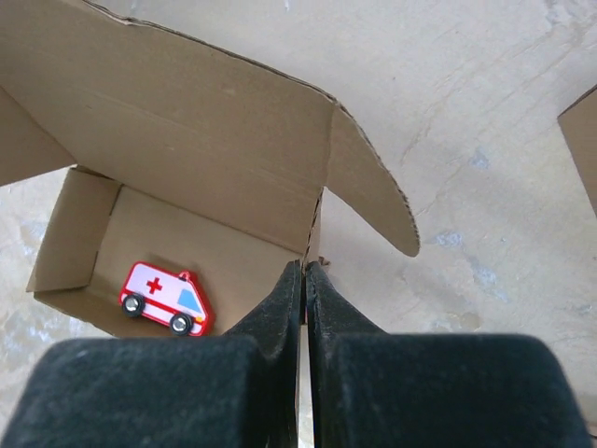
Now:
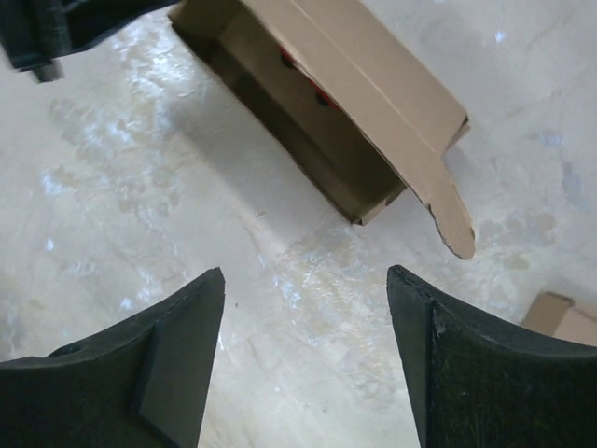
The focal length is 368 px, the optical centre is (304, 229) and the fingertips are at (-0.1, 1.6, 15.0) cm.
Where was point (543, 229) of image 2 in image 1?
[471, 329]
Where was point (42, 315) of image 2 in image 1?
out of view
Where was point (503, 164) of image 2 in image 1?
[410, 274]
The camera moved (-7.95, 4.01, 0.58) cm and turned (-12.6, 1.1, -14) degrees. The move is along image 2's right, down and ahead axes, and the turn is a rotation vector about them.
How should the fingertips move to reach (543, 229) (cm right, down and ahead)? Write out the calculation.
In image 1: (471, 329)
Lens distortion: small
With the camera's turn undone = (471, 329) rotated by (12.6, -1.1, 14) degrees = (437, 280)
Disparity in x = 437 - 543 = -106 px
Pixels from centre = 437 - 304 = 133 px
Depth = (focal length * move right - pixels from centre * move ahead) / disparity = (368 * (-7.95) - 133 * 0.58) / (-106) = (-2925.6 - 77.14) / (-106) = -3002.74 / (-106) = 28.3 cm
Right of the camera ≈ 18.6 cm
Down from the camera ≈ 0.0 cm
Offset = (right, down, depth) - fingertips = (18.6, 0.0, 28.3) - (-0.1, 1.6, 15.0) = (18.7, -1.6, 13.3) cm
Would closing now pinch that exact spot? no
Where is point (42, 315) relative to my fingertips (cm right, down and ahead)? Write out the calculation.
In image 1: out of view, so can't triangulate
Estimated depth ≈ 28.8 cm
Right of the camera ≈ -20.9 cm
Down from the camera ≈ 6.8 cm
Offset = (right, down, depth) - fingertips = (-20.9, 6.8, 28.8) - (-0.1, 1.6, 15.0) = (-20.8, 5.2, 13.8) cm
Would closing now pinch that exact spot? no
